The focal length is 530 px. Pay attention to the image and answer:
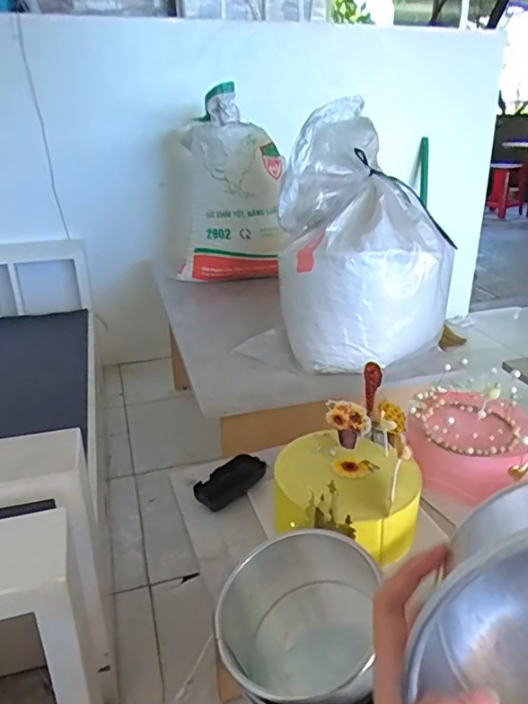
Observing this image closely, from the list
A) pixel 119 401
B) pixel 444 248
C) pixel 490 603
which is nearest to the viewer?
pixel 490 603

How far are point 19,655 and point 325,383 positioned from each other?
749mm

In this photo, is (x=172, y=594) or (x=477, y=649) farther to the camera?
(x=172, y=594)

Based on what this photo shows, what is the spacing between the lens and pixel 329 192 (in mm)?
1093

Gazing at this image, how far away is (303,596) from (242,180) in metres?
1.197

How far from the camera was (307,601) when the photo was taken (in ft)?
1.768

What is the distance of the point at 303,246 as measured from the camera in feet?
3.595

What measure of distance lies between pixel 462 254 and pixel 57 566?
7.734 ft

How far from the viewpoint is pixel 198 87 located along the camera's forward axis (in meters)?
2.020

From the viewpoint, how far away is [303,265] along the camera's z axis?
105.7 centimetres

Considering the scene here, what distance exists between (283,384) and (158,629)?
587 mm

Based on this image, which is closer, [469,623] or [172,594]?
[469,623]

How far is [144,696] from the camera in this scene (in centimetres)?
94.1

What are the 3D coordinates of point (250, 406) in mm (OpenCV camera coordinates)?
(-26, 102, 998)

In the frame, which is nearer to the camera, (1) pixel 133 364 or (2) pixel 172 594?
(2) pixel 172 594

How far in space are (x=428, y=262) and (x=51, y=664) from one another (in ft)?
2.891

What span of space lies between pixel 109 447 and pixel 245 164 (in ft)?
3.023

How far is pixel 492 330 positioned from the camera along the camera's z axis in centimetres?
238.7

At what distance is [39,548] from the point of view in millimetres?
601

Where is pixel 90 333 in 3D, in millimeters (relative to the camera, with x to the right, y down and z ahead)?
(-585, -62, 1788)

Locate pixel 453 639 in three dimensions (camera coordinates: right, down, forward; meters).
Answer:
(0.101, 0.153, 0.283)

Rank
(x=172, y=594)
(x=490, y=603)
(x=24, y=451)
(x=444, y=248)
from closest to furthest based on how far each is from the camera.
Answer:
(x=490, y=603) < (x=24, y=451) < (x=444, y=248) < (x=172, y=594)

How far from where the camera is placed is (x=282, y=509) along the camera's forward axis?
722mm
